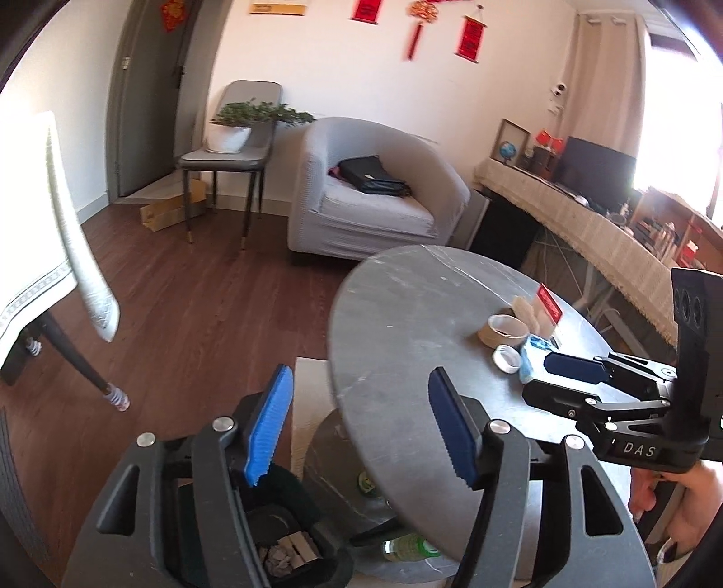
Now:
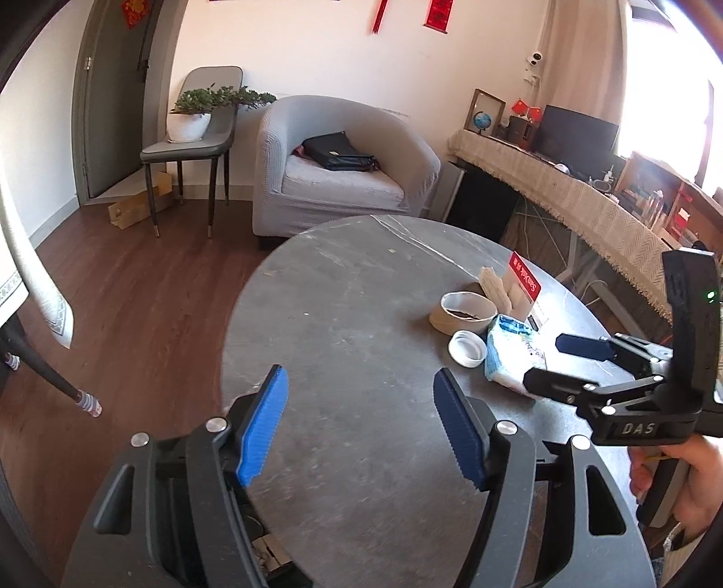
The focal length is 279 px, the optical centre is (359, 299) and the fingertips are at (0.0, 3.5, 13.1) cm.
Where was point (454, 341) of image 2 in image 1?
[497, 353]
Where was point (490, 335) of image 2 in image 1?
[523, 349]
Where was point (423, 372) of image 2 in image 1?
[478, 376]
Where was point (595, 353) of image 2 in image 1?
[592, 374]
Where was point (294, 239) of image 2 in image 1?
[365, 262]
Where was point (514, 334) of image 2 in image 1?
[540, 350]
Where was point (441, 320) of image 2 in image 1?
[488, 336]
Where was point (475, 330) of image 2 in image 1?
[512, 345]
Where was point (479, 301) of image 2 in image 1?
[515, 323]
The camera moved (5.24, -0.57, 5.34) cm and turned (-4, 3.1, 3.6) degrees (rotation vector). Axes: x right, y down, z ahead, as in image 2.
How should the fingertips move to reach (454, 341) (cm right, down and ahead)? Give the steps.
Same point in image 1: (497, 353)
Lens distortion: too large to triangulate
Estimated depth: about 20.3 cm
Right of the camera: about 7.3 cm
Down from the camera: about 3.2 cm
From the fingertips = (right, down, depth) - fingertips = (7.3, 3.2, 20.3) - (0.0, 3.5, 13.1) = (7.3, -0.3, 7.2) cm
Is that point where the fingertips would close? no
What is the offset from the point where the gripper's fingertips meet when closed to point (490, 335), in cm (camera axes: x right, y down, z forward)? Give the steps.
Same point in image 1: (523, 349)
Lens distortion: too large to triangulate
Estimated depth: about 20.6 cm
Right of the camera: about 10.6 cm
Down from the camera: about 2.9 cm
From the fingertips = (right, down, depth) - fingertips = (10.6, 2.9, 20.6) - (0.0, 3.5, 13.1) = (10.6, -0.6, 7.5) cm
Is that point where the fingertips would close? no
